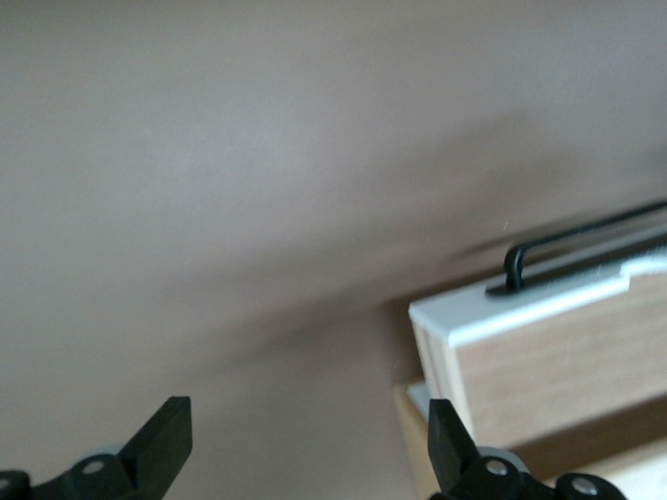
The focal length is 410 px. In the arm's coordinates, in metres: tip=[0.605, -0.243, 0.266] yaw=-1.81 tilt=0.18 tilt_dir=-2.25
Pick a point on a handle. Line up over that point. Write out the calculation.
Handle: at (515, 255)
Where the gripper would land: (286, 271)
Error right in the picture ≈ 0.175 m
Error up in the picture ≈ 0.033 m
Picture right, in the arm's axes = (cos(yaw), sin(yaw)) = (cos(-1.81), sin(-1.81)) = (-0.237, -0.972)
Picture up, in the arm's axes = (-sin(yaw), cos(yaw)) = (0.972, -0.237)
Move = error right × picture right + error up × picture up = 0.175 × (-0.237, -0.972) + 0.033 × (0.972, -0.237) = (-0.009, -0.178) m
Target = tip + move = (0.605, -0.243) + (-0.009, -0.178) = (0.596, -0.421) m
Distance to move = √((-0.009)² + (-0.178)²) = 0.178 m
Lined up already (within 0.02 m)? 0.178 ≥ 0.02, so no
